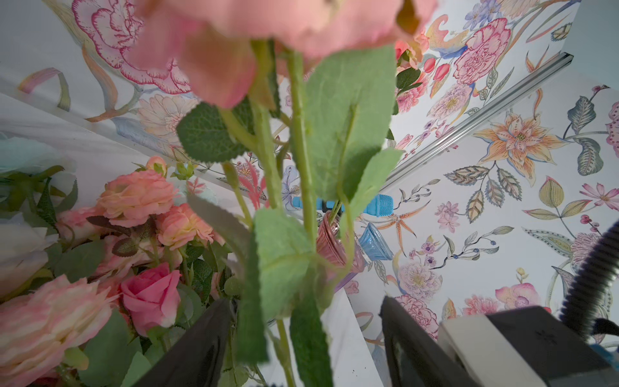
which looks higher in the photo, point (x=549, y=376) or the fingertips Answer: The fingertips are higher in the photo.
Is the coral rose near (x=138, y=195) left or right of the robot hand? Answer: That's left.
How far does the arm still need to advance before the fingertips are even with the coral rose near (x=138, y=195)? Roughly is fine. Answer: 12 centimeters or so.
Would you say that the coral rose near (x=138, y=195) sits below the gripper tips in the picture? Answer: No.
